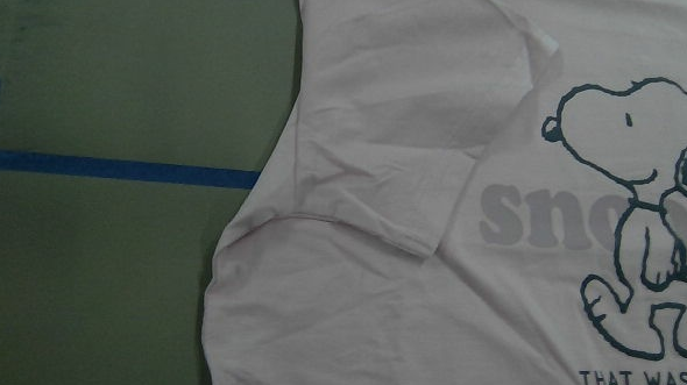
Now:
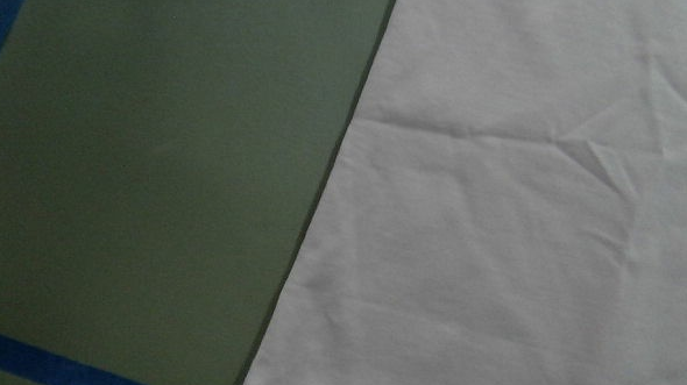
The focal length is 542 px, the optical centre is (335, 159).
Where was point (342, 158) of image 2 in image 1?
out of view
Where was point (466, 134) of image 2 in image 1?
out of view
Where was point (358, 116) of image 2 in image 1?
out of view
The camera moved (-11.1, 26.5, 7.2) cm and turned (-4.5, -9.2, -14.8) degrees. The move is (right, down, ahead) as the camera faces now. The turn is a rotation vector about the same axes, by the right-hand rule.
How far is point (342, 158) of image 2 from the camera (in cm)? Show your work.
Match in image 1: out of view, so can't triangulate
Depth by eye ≈ 18.2 cm
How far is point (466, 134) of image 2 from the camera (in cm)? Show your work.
Match in image 1: out of view, so can't triangulate
Depth by eye ≈ 18.6 cm
